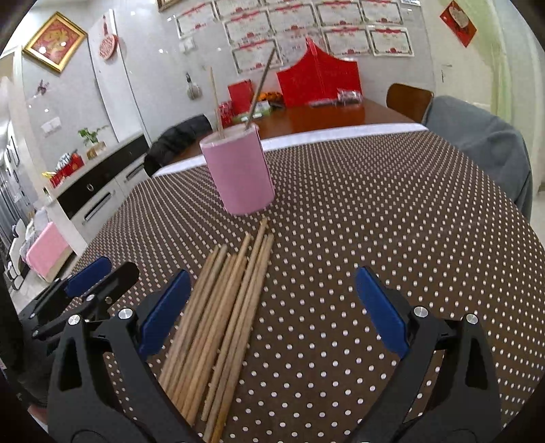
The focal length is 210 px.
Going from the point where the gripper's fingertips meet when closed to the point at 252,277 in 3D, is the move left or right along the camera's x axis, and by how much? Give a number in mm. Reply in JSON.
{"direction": "left", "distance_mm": 22}

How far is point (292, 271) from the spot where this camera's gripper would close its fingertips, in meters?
0.08

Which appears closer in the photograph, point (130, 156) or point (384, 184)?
point (384, 184)

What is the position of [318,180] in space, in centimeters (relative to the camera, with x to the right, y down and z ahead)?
(7.1, -4.7, 32.5)

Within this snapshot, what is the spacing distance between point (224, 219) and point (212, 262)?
0.09m

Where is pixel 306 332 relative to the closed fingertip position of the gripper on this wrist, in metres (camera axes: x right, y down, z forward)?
(0.025, 0.060, 0.016)

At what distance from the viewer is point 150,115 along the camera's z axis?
1260 mm

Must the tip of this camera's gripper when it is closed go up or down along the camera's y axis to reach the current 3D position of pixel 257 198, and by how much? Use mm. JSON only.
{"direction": "up", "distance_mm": 52}

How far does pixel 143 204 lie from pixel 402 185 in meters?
0.52

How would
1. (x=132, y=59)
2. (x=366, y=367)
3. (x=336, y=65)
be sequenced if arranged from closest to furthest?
(x=366, y=367), (x=336, y=65), (x=132, y=59)

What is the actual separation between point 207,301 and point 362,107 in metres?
0.82

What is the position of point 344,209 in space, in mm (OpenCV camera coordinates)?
(88, -1, 253)

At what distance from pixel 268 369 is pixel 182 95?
149.9 cm

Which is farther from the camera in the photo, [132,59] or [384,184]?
[132,59]

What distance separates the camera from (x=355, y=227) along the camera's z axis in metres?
0.22

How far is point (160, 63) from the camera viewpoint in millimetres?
1023

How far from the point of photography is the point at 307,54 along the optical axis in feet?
2.64

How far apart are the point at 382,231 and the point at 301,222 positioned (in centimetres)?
9.7

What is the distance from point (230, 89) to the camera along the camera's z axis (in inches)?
39.45

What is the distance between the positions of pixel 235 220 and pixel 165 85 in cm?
138.9

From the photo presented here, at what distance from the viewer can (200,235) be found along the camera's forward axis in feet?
0.93

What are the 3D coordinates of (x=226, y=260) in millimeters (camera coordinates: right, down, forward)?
(-53, 57, 228)

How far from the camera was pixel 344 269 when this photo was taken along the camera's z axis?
7.28 inches

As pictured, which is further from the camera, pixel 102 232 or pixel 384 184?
pixel 102 232

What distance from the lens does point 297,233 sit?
24.0cm

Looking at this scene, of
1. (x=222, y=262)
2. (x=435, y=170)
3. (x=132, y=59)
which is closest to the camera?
(x=222, y=262)

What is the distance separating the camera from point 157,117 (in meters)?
1.27
